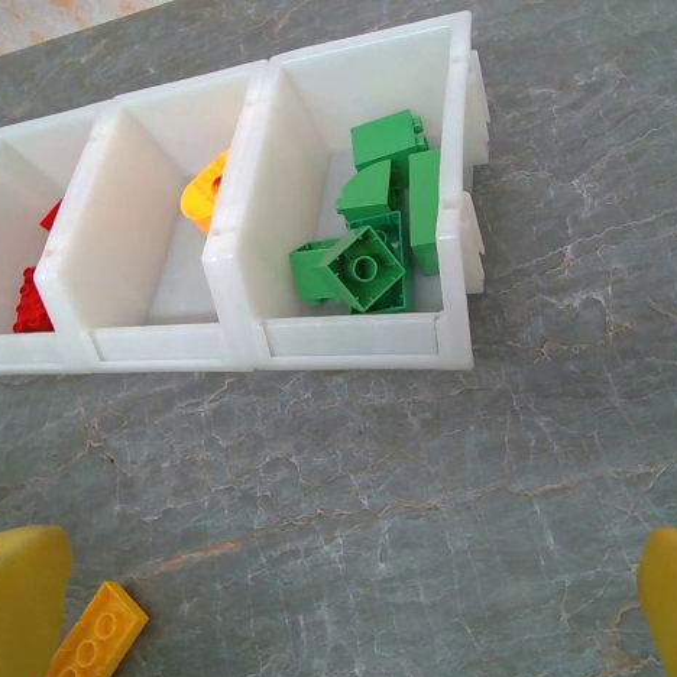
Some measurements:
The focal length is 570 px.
If the green lego at pixel (424, 162) and the red lego at pixel (32, 318) got mixed up and traded places, where would the green lego at pixel (424, 162) sit relative to the red lego at pixel (32, 318) afterward, left or right?
Left
If you listed the objects in the order a Hebrew reader scans a line, which comes last, the red lego at pixel (32, 318) or the green lego at pixel (424, 162)?
The red lego
Pushing a blind up over this picture from the bottom, which disappears first: the red lego at pixel (32, 318) or the green lego at pixel (424, 162)?
The red lego
